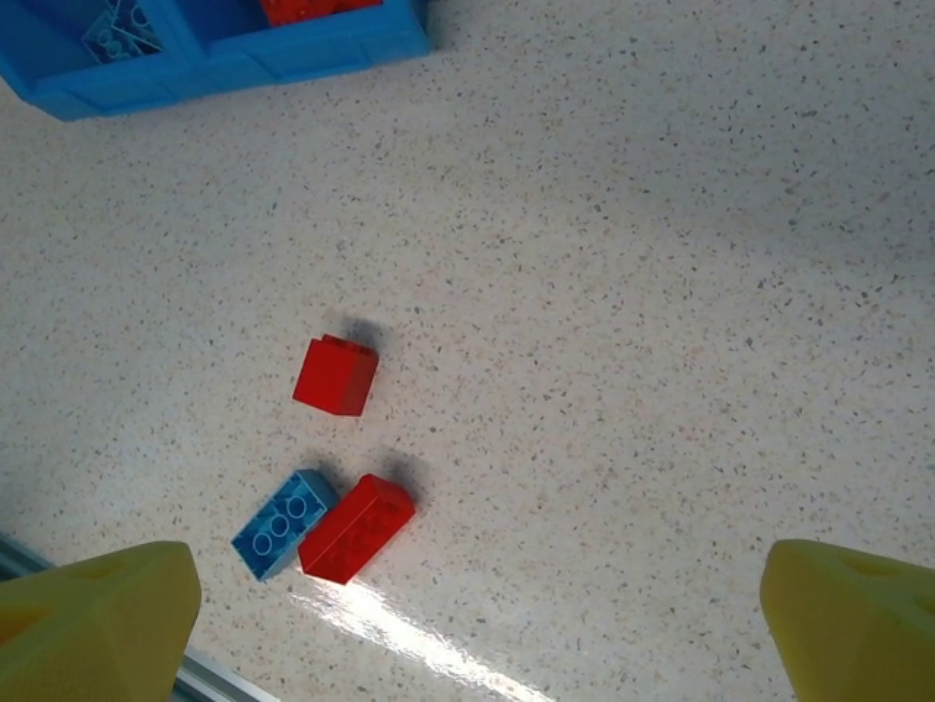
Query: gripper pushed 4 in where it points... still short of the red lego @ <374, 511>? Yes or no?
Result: Yes.
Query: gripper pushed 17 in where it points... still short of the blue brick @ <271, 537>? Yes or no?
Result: No.
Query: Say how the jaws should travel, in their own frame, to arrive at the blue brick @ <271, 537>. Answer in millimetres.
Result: It's 122 mm left, 176 mm down and 190 mm forward in the gripper's frame.
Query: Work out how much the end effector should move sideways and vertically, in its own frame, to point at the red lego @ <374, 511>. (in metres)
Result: To center the red lego @ <374, 511> on the tool axis, the gripper moves 0.055 m left and 0.145 m down.
